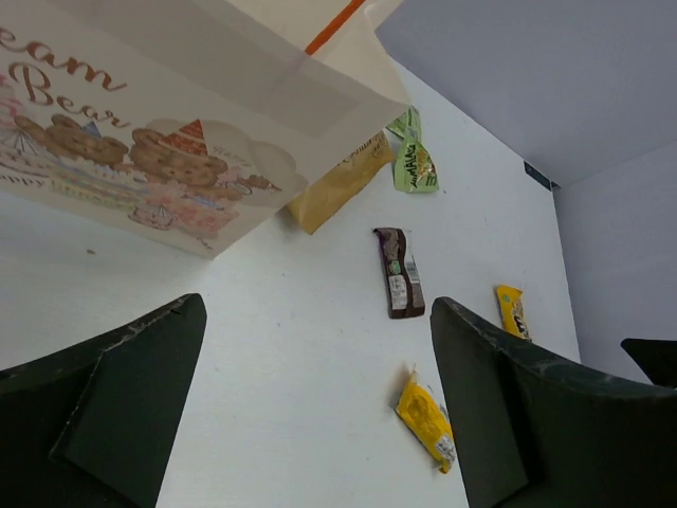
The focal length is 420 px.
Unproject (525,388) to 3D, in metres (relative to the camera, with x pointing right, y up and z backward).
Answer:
(0.036, -0.024, -0.077)

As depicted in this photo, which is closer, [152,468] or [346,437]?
[152,468]

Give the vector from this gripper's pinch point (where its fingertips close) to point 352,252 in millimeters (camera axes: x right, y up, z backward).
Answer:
(33, 24, -375)

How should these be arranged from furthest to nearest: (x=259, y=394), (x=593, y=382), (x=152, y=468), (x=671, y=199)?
(x=671, y=199) → (x=259, y=394) → (x=152, y=468) → (x=593, y=382)

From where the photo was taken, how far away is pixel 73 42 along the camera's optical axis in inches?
7.17

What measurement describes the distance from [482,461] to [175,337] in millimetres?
91

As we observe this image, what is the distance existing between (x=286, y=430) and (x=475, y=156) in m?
0.616

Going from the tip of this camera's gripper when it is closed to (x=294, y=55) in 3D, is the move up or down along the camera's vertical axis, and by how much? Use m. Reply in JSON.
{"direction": "up", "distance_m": 0.103}

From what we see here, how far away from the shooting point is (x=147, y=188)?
296 mm

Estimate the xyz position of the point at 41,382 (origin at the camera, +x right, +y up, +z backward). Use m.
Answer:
(-0.051, -0.022, -0.073)

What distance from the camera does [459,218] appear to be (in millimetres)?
691

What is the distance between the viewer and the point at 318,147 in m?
0.237

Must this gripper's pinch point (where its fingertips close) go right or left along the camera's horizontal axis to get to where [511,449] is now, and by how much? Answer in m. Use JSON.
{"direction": "right", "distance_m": 0.041}

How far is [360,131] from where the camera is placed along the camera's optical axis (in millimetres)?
221

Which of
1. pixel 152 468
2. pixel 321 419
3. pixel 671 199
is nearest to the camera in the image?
pixel 152 468

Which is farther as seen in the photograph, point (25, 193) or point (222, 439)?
point (222, 439)

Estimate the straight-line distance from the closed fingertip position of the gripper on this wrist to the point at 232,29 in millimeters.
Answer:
117

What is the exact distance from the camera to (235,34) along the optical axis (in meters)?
0.171

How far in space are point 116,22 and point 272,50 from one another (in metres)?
0.065

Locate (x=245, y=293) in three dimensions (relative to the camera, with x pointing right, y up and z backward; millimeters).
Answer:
(-86, -36, -421)

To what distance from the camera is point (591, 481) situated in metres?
0.061

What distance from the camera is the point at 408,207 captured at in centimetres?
61.8

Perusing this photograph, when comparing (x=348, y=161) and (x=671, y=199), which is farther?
(x=671, y=199)

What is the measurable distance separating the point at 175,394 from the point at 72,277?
0.266 meters

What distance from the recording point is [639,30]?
25.03 inches

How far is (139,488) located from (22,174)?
28.5 cm

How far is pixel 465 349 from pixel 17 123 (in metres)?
0.274
